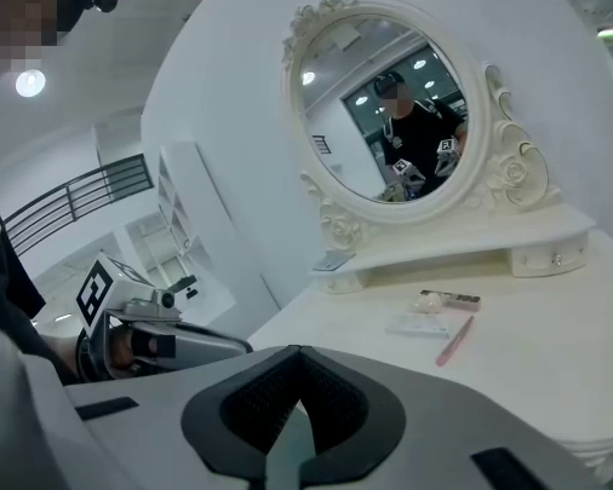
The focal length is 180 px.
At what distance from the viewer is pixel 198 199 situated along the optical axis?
1047 millimetres

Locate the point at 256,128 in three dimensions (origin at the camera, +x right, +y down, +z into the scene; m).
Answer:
(-0.221, -0.519, 0.729)

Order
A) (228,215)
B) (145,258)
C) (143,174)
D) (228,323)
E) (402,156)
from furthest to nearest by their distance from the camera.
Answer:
(145,258) → (143,174) → (228,215) → (228,323) → (402,156)

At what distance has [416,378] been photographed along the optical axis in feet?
0.203

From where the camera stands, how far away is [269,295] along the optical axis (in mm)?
1242

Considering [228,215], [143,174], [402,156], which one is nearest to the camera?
[402,156]

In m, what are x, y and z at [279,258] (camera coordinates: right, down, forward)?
(-0.151, 0.073, 0.998)

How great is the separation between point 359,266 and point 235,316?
3.020 ft

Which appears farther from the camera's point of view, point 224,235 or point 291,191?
point 224,235

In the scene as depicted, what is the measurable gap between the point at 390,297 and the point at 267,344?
14.73 inches

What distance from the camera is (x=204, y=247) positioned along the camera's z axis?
40.50 inches

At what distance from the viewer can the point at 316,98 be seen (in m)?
0.504

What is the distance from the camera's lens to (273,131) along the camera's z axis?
0.676 metres

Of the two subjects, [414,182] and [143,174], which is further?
[143,174]

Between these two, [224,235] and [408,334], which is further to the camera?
[224,235]

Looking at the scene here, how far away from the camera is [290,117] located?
53.9 cm

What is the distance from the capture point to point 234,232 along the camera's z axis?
1166 mm

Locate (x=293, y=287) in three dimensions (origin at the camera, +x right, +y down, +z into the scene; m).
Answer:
(-0.073, 0.242, 1.023)

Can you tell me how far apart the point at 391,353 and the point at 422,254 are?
228 millimetres

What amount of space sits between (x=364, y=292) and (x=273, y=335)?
1.014 ft

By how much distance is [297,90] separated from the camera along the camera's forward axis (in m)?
0.499

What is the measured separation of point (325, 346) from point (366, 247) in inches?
13.54

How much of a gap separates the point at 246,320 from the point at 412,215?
110.9 cm
